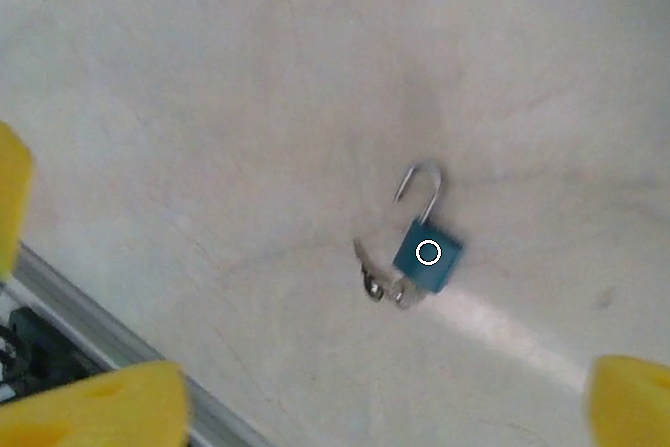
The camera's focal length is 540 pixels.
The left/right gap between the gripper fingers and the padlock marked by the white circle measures 2.0 cm to the right.
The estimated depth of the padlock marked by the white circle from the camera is 23.0 cm.
